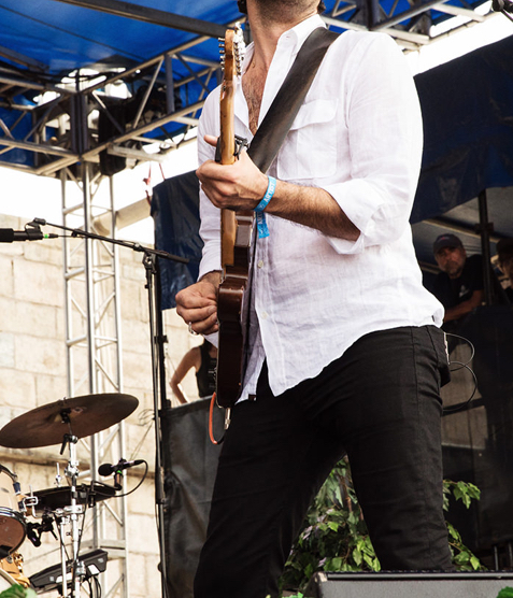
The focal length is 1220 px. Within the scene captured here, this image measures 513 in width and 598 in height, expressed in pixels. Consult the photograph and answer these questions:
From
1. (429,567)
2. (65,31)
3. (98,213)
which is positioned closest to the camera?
(429,567)

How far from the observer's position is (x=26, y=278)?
1234 centimetres

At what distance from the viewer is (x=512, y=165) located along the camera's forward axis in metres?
6.25

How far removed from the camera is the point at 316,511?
5704 mm

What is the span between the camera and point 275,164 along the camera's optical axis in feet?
7.43

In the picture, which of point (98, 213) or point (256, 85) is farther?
point (98, 213)

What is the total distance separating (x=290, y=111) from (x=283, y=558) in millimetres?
799

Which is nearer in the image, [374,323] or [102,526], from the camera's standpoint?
[374,323]

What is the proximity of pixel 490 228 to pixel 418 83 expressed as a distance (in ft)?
3.18

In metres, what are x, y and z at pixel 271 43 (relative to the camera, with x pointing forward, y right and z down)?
(2.41, 0.03, -0.51)

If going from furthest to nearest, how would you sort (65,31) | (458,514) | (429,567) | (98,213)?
(98,213) > (65,31) > (458,514) > (429,567)

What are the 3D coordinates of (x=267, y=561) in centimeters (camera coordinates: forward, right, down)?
(205, 2, 44)

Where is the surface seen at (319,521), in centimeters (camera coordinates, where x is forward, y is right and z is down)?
(560, 29, 102)

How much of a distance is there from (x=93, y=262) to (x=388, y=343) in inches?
394

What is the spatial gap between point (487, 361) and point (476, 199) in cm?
213

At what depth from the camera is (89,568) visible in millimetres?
7582

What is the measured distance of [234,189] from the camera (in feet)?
6.51

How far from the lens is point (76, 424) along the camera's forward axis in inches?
285

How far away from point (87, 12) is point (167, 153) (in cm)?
209

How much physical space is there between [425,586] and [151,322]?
477 cm

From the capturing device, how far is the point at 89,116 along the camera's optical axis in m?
11.5

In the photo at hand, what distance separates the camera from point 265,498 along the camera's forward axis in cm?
209

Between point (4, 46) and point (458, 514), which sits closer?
point (458, 514)
